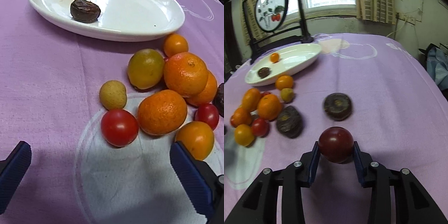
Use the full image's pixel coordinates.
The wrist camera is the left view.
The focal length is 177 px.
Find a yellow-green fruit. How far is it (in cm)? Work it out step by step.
Position in the image: (113, 95)
Endpoints: (98, 96), (126, 93)
Size in the image = √((126 - 98)² + (96 - 93)²) = 28 px
Actual size ≈ 2.5 cm
Depth = focal length · actual size / size in the image = 177 · 2.5 / 28 = 15.8 cm
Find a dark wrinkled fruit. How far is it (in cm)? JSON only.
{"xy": [85, 11], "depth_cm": 21.1}
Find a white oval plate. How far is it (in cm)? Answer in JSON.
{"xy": [148, 21], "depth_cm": 25.7}
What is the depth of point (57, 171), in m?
0.13
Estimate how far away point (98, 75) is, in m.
0.19
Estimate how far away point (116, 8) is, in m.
0.27
